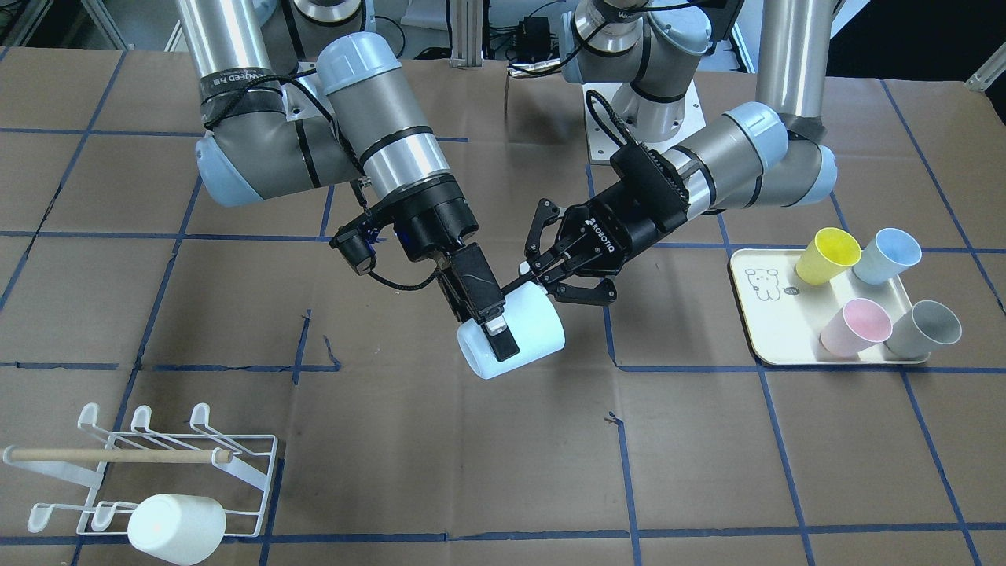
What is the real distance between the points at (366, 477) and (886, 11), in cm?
263.9
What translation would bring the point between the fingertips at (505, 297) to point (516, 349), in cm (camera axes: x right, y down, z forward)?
1.0, 4.6, -5.2
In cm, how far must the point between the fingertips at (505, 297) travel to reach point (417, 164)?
15.4
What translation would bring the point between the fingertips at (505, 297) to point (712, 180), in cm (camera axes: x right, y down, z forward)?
20.5, -11.6, -0.2
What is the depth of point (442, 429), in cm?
80.3
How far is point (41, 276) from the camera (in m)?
0.902
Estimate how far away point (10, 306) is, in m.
0.867
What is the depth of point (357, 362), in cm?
85.2
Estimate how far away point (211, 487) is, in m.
0.748
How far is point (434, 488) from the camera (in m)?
0.765
